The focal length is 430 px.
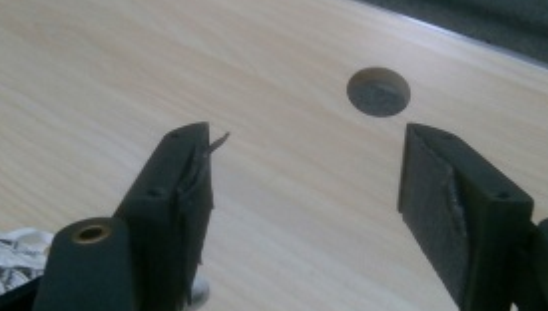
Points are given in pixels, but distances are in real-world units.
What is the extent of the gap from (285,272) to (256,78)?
0.159 meters

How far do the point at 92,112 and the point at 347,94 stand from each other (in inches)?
8.19

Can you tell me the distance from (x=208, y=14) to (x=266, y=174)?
0.573 feet

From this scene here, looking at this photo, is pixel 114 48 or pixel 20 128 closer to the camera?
pixel 20 128

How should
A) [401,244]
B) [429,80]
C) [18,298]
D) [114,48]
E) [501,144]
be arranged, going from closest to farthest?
[18,298] < [401,244] < [501,144] < [429,80] < [114,48]

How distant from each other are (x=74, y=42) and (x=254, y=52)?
166mm

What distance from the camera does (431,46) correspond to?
0.370m

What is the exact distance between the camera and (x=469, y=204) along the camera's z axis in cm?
7.5

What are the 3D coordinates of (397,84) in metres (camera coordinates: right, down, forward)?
(0.102, -0.059, 0.357)

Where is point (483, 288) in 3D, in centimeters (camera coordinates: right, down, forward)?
(3.5, 2.2, 7.5)

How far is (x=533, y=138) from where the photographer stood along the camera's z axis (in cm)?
32.3

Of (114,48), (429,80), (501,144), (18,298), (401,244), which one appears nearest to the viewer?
(18,298)

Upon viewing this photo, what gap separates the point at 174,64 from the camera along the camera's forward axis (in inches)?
14.51

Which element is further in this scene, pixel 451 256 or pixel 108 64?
pixel 108 64

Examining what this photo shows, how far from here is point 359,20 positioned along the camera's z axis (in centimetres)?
38.7

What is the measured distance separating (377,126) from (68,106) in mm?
250

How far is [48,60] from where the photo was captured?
37.6 cm

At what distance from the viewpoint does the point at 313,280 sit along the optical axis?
0.921 feet

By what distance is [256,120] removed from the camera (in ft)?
1.111

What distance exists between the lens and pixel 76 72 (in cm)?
36.8

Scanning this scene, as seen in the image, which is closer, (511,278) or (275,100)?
(511,278)

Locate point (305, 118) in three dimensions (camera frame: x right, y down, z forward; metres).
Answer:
(0.025, -0.029, 0.338)

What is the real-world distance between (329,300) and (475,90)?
202 mm
